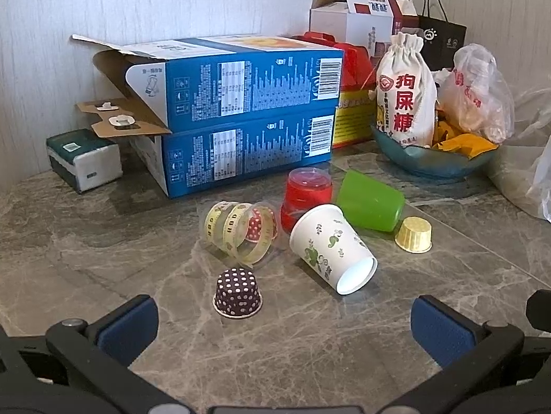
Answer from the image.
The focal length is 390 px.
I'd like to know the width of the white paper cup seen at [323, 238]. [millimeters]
57
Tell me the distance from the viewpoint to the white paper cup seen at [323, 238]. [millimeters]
391
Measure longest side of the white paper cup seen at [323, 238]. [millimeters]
95
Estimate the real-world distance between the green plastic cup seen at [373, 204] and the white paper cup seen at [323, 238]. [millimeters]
111
